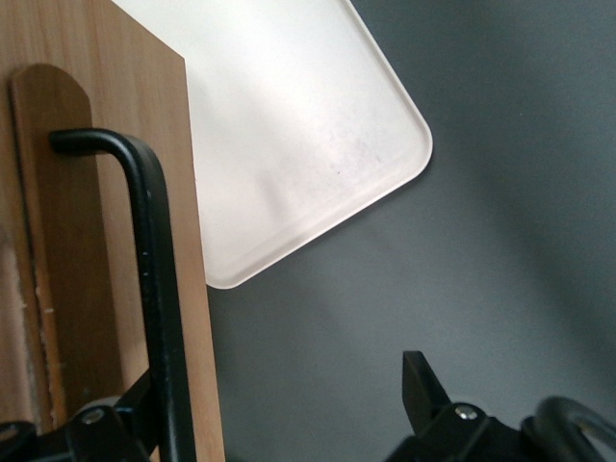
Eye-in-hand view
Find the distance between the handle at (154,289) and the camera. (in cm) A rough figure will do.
11 cm.
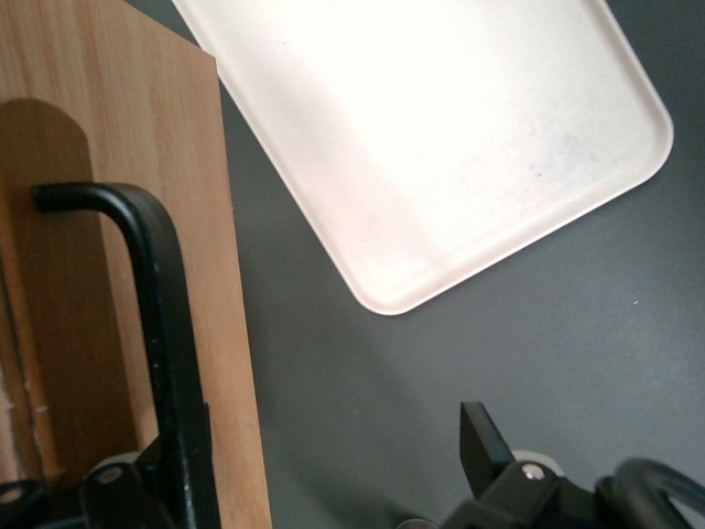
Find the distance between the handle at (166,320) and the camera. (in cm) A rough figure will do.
10 cm.
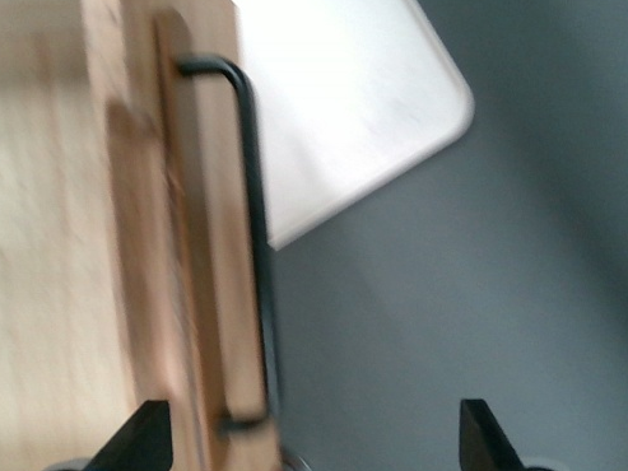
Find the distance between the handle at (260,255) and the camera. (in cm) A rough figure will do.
22 cm.
